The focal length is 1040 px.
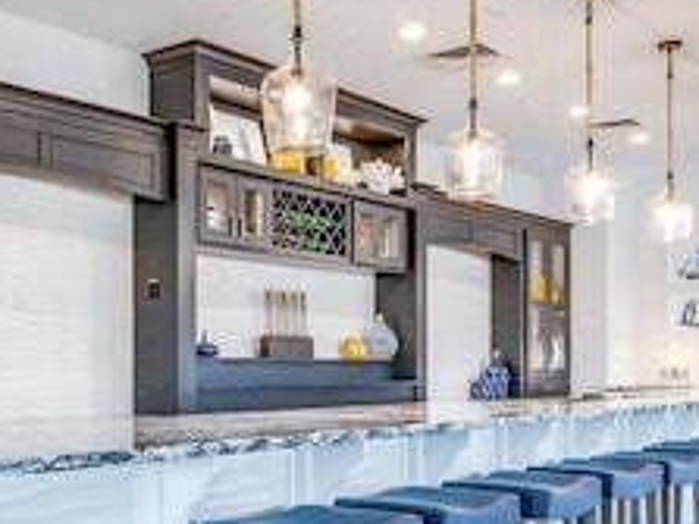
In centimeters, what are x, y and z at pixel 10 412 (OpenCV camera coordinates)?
(-161, 71, 481)

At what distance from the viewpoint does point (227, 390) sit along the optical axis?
5.71m

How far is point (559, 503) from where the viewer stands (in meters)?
3.08

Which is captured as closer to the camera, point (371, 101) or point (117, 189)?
point (117, 189)

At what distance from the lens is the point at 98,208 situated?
17.5 ft

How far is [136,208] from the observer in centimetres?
545

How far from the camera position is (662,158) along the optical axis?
8779 millimetres

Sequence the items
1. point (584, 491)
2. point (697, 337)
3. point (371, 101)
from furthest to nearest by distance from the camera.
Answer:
point (697, 337), point (371, 101), point (584, 491)

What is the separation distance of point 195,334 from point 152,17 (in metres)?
1.58

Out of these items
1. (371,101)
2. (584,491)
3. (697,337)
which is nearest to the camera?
(584,491)

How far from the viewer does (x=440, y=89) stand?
6623 millimetres

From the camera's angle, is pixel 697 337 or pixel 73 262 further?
pixel 697 337

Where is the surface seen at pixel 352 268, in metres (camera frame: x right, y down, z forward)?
(0.01, 0.06, 6.69)

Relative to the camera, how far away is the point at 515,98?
690cm

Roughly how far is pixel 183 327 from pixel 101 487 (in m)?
2.99

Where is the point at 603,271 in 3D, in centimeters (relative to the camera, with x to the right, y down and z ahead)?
(220, 11, 933)

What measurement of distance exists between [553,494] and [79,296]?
296 cm

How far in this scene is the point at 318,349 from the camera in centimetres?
673

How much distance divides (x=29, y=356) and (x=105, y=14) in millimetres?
1680

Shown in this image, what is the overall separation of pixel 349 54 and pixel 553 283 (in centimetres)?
372

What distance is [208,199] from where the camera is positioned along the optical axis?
5571 millimetres

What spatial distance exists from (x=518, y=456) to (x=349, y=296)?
320 cm
